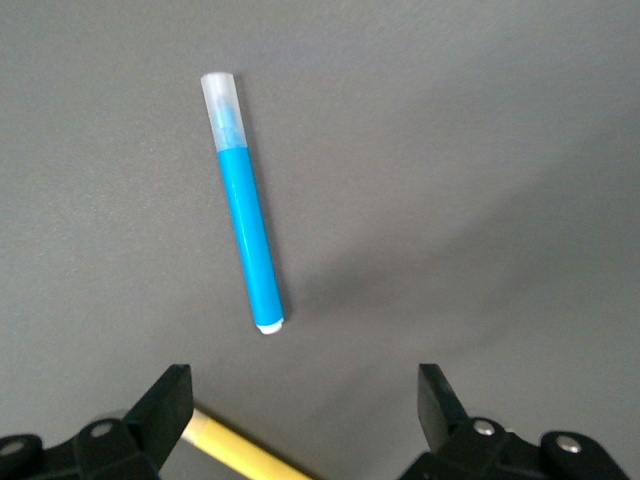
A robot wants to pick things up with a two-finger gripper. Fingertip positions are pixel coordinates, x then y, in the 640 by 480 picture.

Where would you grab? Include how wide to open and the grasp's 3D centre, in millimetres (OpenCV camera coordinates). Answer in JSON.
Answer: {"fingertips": [[212, 216], [283, 203]], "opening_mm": 37, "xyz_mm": [-38, -16, 198]}

